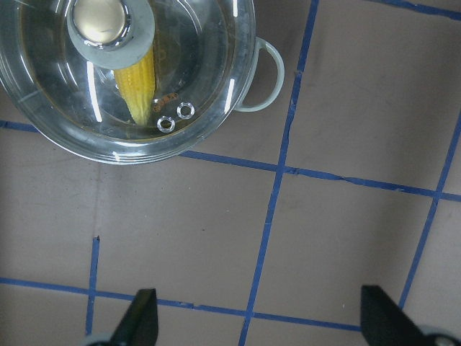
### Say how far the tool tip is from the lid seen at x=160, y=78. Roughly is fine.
I'd put it at 32 cm.

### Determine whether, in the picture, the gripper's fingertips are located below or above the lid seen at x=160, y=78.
The gripper's fingertips appear below the lid seen at x=160, y=78 in the picture.

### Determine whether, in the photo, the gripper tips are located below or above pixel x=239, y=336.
In the photo, the gripper tips are above pixel x=239, y=336.

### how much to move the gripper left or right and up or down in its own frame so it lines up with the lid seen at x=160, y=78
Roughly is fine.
It's 10 cm to the left and 14 cm up in the gripper's frame.

